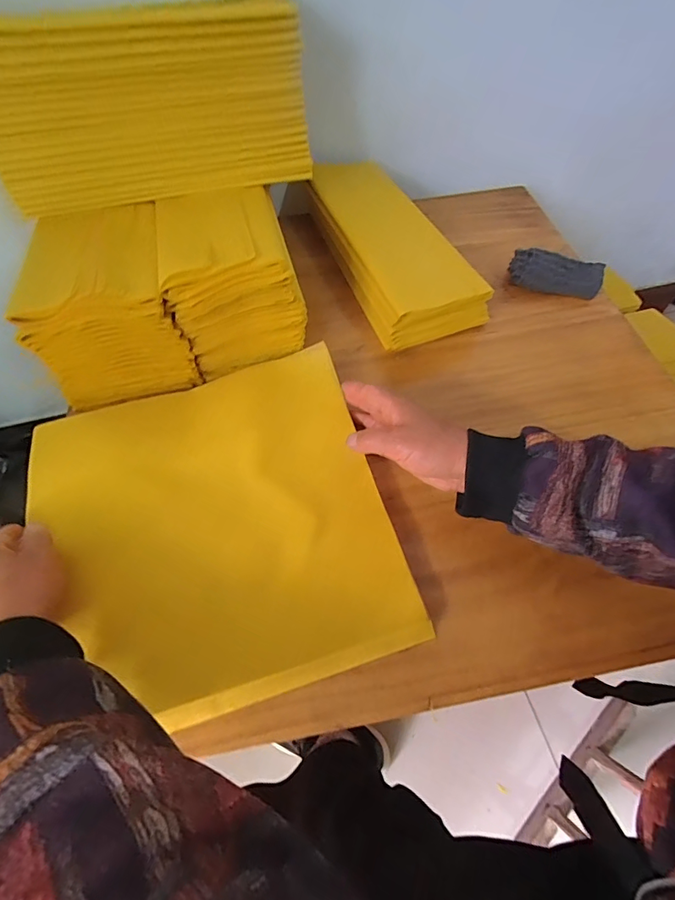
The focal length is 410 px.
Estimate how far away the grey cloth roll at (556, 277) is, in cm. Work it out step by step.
Endpoints: (508, 264), (602, 285)
Actual span ~ 12.5 cm
Span in pixels = sqrt((602 - 508)**2 + (285 - 264)**2) = 96 px
Distance from the camera = focal length * actual span / span in pixels = 410 * 12.5 / 96 = 53.4 cm
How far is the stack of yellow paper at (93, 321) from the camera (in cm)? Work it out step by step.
Endpoints: (69, 216), (122, 402)
Actual span ~ 21.0 cm
Span in pixels = sqrt((122 - 69)**2 + (402 - 216)**2) = 193 px
Distance from the camera = focal length * actual span / span in pixels = 410 * 21.0 / 193 = 44.6 cm
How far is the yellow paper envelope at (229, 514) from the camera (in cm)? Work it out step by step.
Endpoints: (63, 624), (386, 509)
Actual span ~ 30.9 cm
Span in pixels = sqrt((386 - 63)**2 + (624 - 509)**2) = 343 px
Distance from the camera = focal length * actual span / span in pixels = 410 * 30.9 / 343 = 36.9 cm
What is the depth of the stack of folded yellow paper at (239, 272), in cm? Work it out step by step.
Endpoints: (193, 194), (250, 365)
Actual span ~ 19.5 cm
Span in pixels = sqrt((250 - 193)**2 + (365 - 194)**2) = 180 px
Distance from the camera = focal length * actual span / span in pixels = 410 * 19.5 / 180 = 44.4 cm
